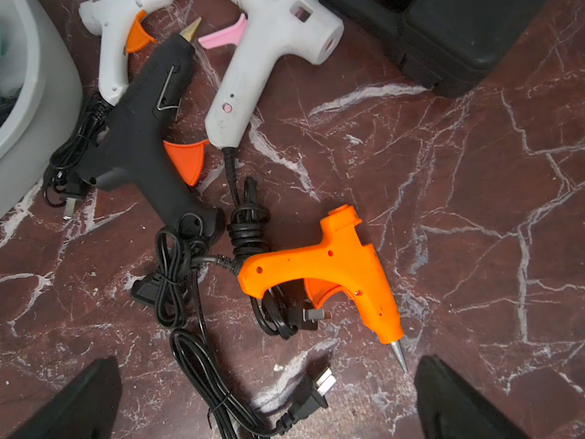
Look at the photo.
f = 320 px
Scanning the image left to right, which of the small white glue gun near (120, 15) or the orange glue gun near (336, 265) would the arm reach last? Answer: the orange glue gun
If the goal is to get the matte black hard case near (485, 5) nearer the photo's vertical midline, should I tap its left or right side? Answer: right
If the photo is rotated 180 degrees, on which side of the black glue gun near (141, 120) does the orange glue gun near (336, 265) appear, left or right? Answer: left
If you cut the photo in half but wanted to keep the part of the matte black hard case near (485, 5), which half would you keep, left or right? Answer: right
